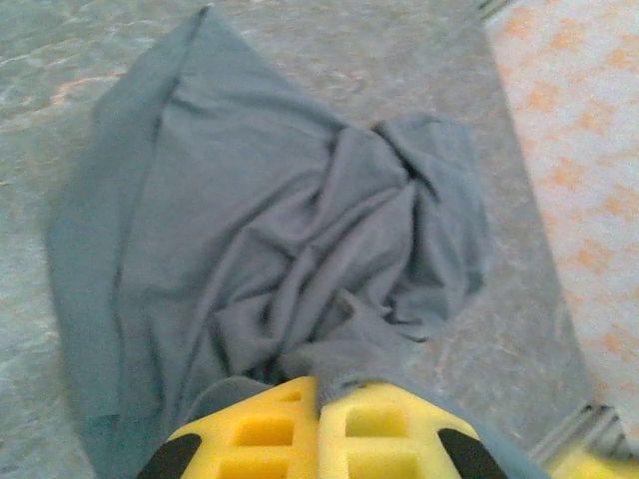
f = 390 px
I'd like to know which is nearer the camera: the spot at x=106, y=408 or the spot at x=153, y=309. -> spot at x=106, y=408
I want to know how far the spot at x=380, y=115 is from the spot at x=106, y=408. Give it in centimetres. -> 39.4
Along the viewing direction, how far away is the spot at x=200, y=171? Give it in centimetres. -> 31.6
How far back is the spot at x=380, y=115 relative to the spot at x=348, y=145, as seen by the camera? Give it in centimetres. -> 7.6
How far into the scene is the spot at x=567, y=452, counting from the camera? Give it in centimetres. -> 53.0
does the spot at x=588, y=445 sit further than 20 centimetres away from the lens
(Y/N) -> Y
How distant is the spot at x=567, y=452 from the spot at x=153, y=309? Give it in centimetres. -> 57.8
